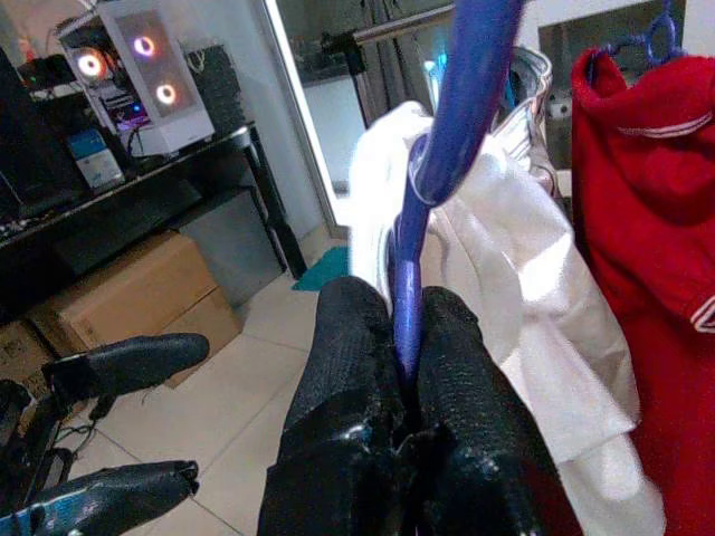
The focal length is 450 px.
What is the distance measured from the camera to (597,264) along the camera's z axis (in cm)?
50.1

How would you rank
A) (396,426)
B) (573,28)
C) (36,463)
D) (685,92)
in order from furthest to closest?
(573,28)
(685,92)
(36,463)
(396,426)

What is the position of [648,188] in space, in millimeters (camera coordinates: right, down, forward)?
(277, -71, 424)

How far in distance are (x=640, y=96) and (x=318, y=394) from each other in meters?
0.462

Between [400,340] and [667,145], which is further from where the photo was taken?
[667,145]

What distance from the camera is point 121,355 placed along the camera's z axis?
23.4cm

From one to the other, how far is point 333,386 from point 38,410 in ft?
0.731

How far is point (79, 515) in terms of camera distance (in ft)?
0.509

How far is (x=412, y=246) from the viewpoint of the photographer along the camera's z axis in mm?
74

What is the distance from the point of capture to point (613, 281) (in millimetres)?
490

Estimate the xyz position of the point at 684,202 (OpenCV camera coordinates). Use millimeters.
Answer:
(284, -52, 388)

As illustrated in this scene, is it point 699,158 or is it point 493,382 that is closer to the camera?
point 493,382

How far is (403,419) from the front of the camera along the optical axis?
0.207 feet

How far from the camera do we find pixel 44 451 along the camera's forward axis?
0.660ft

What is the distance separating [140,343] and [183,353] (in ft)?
0.075

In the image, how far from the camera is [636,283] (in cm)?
47.5

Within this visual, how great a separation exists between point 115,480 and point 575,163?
1.750 feet

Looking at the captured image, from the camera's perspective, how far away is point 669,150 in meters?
0.406

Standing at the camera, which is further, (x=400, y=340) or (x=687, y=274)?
(x=687, y=274)

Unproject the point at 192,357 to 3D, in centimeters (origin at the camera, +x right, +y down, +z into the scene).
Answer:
(-9.1, 5.3, 24.7)

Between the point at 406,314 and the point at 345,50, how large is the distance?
2.210 ft

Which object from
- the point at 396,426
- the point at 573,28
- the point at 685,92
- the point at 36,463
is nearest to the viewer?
the point at 396,426

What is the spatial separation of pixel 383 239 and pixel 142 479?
0.138m
